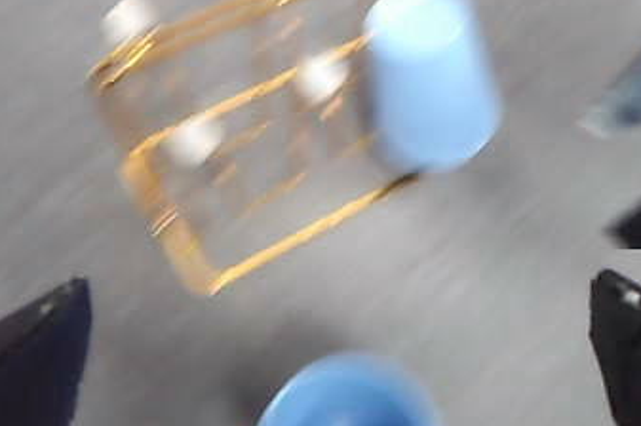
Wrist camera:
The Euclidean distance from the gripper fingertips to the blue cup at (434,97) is 39.7 cm.
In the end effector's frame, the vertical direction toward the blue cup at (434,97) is down.
